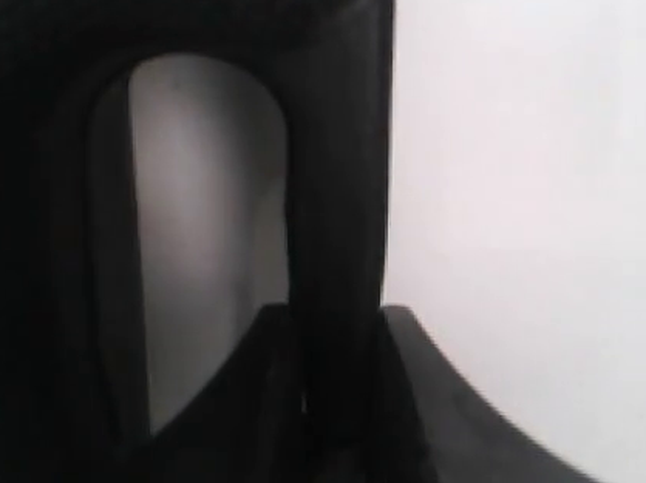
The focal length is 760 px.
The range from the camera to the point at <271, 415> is 85 millimetres.
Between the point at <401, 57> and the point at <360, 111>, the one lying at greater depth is the point at <401, 57>.
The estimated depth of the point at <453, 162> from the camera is 136 millimetres.
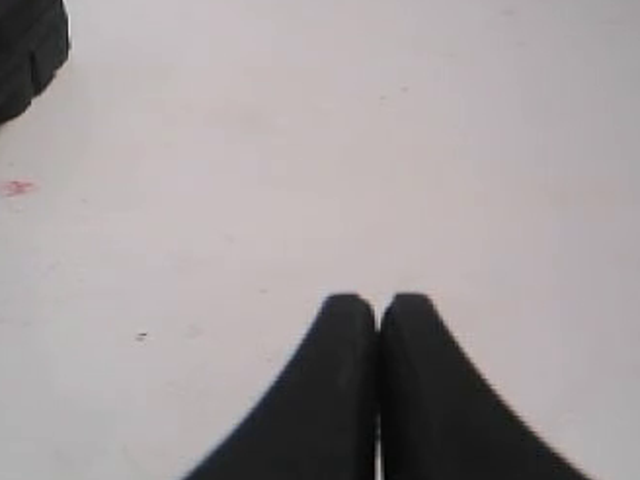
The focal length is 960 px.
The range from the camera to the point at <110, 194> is 454 millimetres.
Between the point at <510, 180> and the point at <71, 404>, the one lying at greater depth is the point at <510, 180>.
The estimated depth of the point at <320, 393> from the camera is 92 millimetres.
